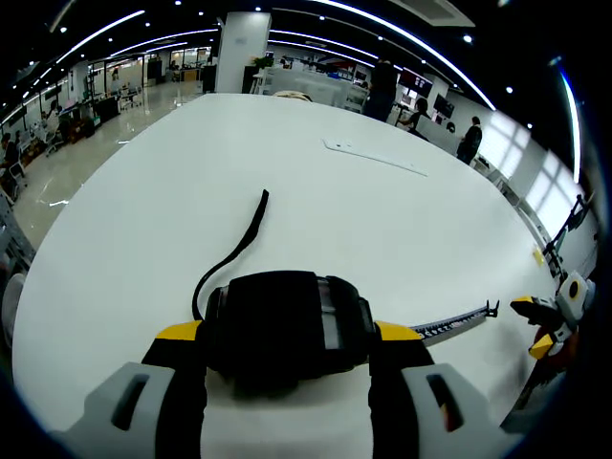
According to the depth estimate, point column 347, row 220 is 24.0 centimetres from the camera.
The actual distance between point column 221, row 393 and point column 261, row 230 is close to 15.2 centimetres.
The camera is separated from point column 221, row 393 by 9.5 centimetres.
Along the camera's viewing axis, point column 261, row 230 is 20.0 centimetres out.
